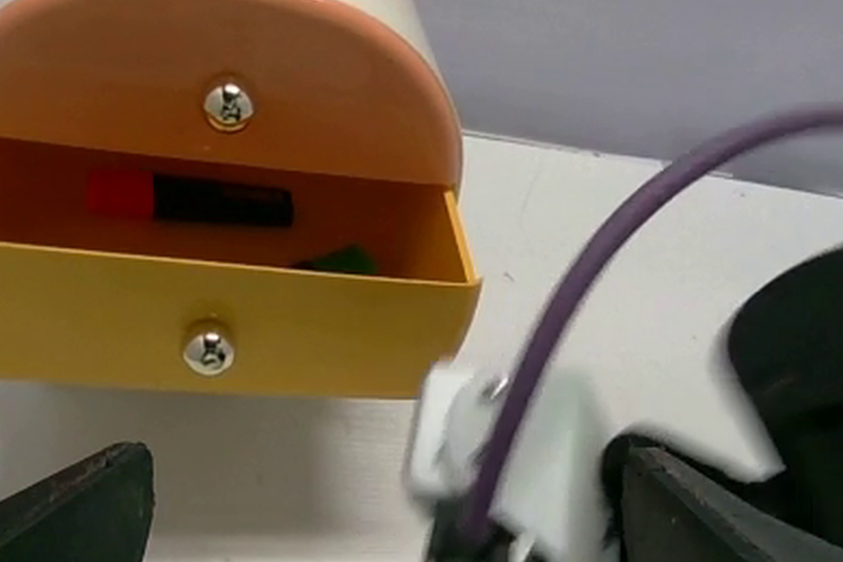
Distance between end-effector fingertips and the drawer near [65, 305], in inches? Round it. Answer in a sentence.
The gap between the jaw tips and the drawer near [65, 305] is about 9 inches.
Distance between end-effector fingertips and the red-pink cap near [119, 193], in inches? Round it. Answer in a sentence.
The gap between the jaw tips and the red-pink cap near [119, 193] is about 13 inches.
